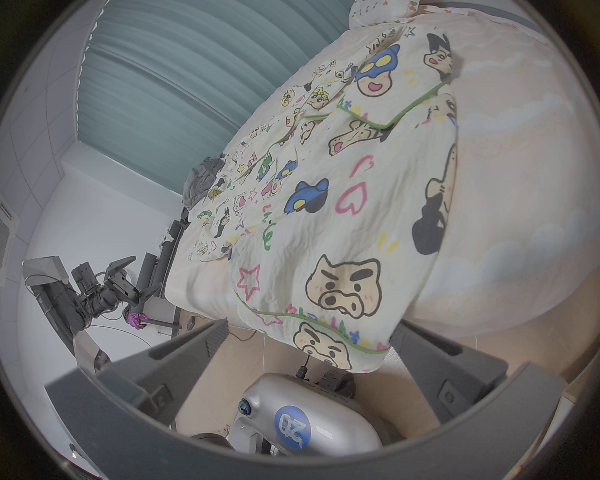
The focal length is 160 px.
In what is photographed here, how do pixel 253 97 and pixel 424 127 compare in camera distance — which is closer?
pixel 424 127

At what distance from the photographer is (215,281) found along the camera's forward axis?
0.767ft

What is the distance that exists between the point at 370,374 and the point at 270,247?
19.83 inches

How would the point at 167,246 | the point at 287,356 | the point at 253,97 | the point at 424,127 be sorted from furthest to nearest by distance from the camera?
the point at 167,246, the point at 253,97, the point at 287,356, the point at 424,127

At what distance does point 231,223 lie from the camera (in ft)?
0.858

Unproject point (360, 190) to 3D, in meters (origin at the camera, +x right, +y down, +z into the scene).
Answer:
(0.035, -0.028, 0.087)

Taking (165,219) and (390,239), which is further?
(165,219)

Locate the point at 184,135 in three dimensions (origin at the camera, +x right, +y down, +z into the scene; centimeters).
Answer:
(-134.6, -122.3, 143.9)

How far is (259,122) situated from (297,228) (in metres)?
0.657

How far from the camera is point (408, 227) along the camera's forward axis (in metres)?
0.069

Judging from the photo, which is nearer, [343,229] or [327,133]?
[343,229]

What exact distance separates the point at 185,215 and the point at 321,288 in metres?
1.070

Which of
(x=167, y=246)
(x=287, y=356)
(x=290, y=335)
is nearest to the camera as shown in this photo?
(x=290, y=335)

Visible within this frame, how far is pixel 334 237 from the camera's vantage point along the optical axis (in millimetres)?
91

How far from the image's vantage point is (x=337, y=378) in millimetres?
321

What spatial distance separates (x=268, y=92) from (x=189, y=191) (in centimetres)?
121.4

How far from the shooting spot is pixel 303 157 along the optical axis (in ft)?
0.547

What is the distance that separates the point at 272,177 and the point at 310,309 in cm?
17.6

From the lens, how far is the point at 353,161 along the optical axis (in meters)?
0.103

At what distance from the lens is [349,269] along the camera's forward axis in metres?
0.086

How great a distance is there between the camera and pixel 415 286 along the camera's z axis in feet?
0.208

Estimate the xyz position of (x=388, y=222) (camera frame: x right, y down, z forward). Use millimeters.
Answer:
(46, -9, 76)

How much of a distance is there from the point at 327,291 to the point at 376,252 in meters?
0.036
